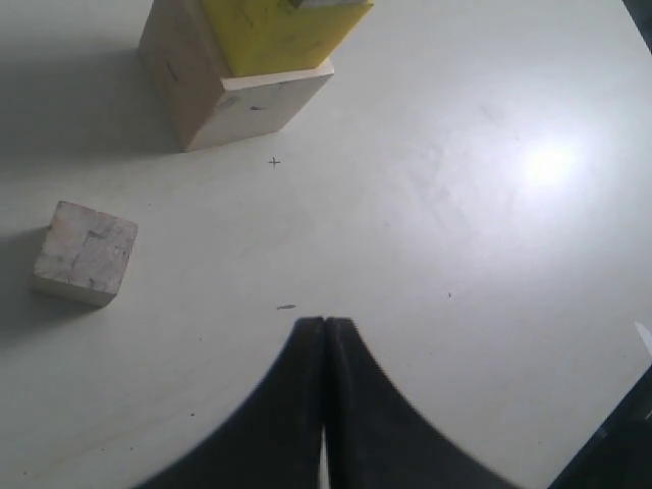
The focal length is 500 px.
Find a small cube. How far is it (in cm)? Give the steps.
Pixel: (79, 267)
Edges: (70, 299), (97, 212)
Size in the image = √((97 - 70)² + (299 - 212)²) = 91 px
Actual size ≈ 4.7 cm
Depth = focal length × actual size / size in the image = 500 × 4.7 / 91 = 25.8 cm
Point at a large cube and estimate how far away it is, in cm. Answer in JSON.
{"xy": [216, 107], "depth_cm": 28.4}
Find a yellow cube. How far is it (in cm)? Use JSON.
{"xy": [266, 36], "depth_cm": 24.5}
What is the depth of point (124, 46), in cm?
33.4
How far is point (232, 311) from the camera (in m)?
0.314
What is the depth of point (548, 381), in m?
0.437
